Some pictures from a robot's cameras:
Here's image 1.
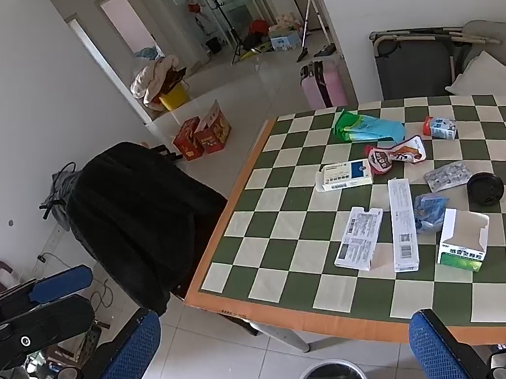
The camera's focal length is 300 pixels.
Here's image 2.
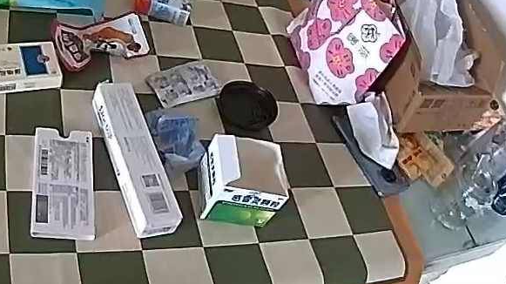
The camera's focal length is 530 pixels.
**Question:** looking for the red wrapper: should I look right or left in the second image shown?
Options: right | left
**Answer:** left

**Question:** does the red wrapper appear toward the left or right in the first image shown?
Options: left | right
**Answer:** right

